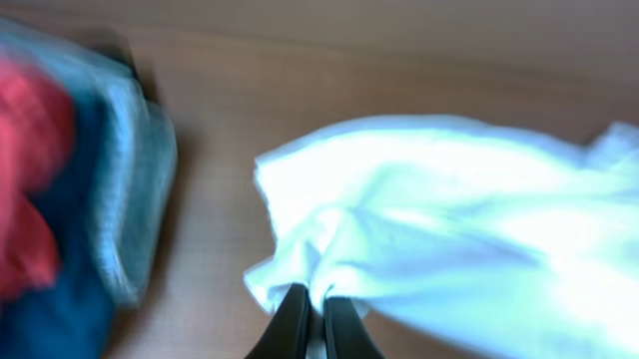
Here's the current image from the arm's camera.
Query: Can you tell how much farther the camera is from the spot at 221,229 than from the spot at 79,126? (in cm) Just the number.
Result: 9
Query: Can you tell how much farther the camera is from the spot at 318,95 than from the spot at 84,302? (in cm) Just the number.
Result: 15
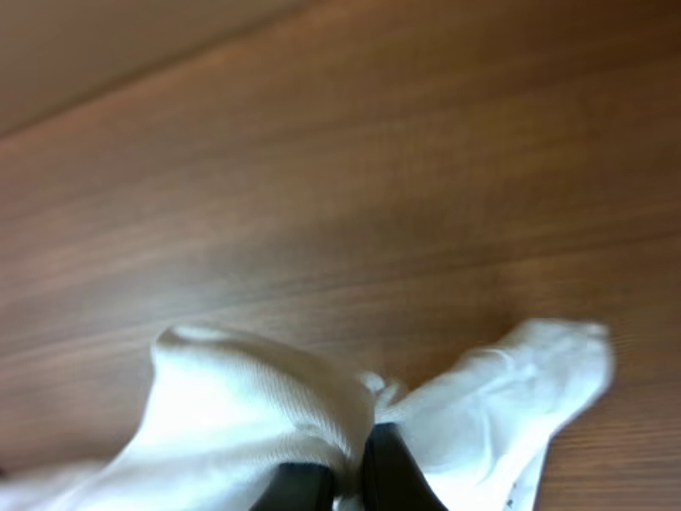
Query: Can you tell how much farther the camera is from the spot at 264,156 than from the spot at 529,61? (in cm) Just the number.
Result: 7
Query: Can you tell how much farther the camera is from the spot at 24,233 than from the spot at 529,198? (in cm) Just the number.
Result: 16
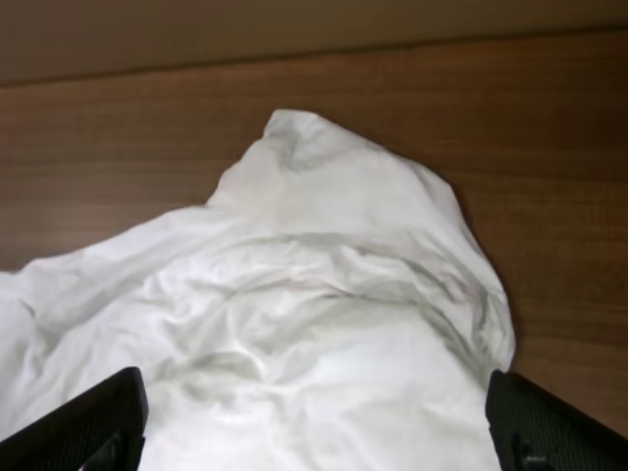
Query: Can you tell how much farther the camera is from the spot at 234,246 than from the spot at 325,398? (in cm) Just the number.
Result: 5
